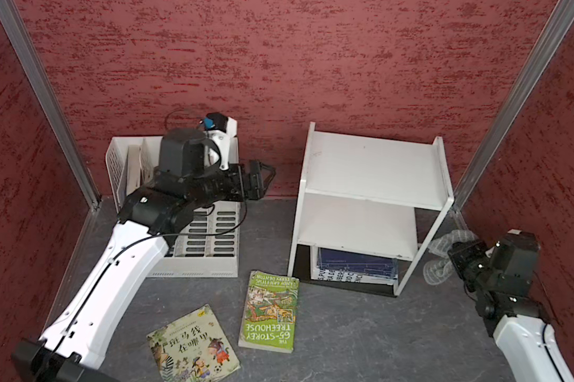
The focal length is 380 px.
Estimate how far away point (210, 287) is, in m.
1.027
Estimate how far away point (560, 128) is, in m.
0.861
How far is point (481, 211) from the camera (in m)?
1.162
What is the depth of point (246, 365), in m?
0.893
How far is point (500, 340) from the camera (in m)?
0.571
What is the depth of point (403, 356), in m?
0.911
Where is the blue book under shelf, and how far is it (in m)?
(335, 264), 0.976 m
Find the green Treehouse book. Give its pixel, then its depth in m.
(269, 320), 0.934 m
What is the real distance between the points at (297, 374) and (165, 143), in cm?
61.2
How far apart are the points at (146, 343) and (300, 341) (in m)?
0.373
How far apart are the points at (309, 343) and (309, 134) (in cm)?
49.6
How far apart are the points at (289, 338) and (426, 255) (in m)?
0.365
